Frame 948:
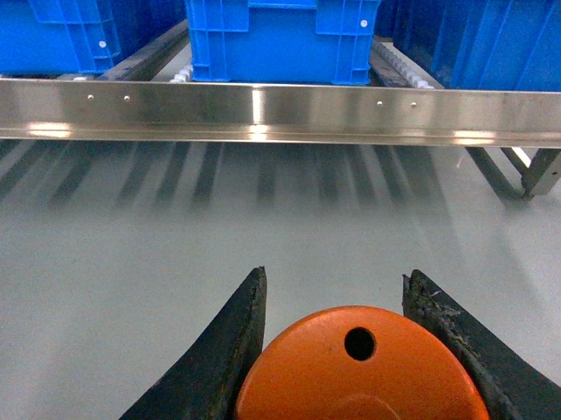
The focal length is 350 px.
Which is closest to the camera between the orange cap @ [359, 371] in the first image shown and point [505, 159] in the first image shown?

The orange cap @ [359, 371] in the first image shown is nearer.

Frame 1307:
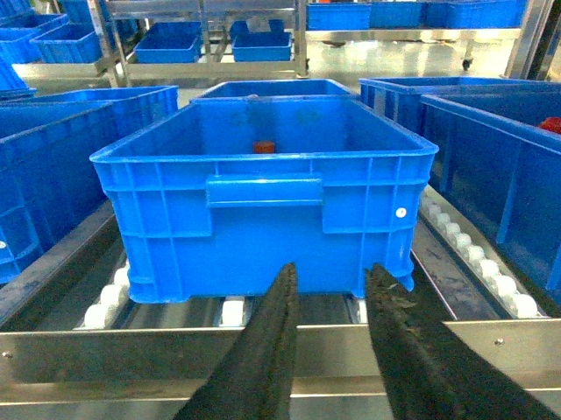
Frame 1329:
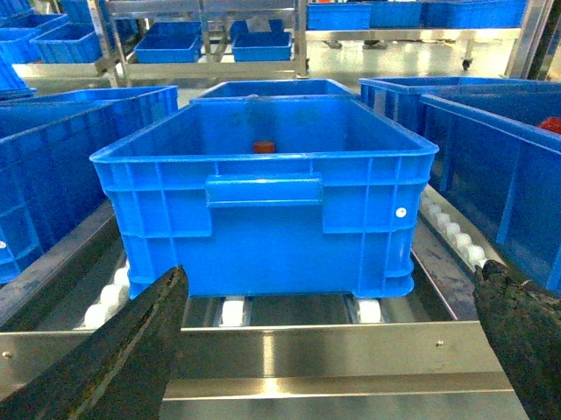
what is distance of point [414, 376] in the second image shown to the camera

67 mm.

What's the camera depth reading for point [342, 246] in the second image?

346 mm.

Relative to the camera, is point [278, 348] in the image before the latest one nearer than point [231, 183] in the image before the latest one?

yep

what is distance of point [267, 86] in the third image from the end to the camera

535 mm.

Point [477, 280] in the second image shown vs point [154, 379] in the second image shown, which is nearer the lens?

Point [154, 379] in the second image shown is closest.

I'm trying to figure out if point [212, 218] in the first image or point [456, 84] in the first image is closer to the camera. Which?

Point [456, 84] in the first image.

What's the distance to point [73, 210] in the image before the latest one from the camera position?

Somewhere near 543 mm.

